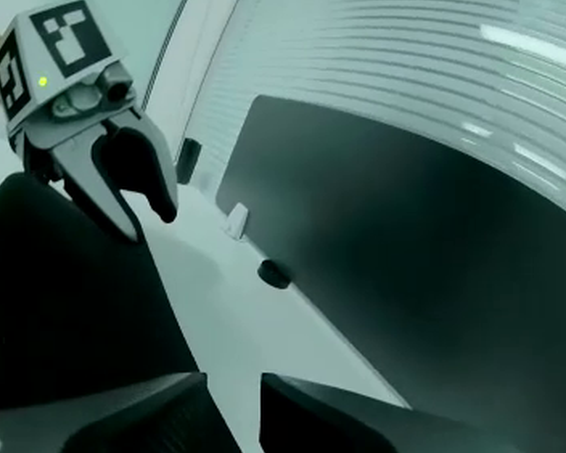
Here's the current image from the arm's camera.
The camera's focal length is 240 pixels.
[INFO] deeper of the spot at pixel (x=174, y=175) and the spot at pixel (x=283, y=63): The spot at pixel (x=283, y=63)
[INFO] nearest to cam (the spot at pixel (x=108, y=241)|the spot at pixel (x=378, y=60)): The spot at pixel (x=108, y=241)
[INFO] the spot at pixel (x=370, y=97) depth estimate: 331 millimeters
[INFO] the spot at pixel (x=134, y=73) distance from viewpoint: 1202 millimeters
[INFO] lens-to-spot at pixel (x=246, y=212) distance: 427 millimeters
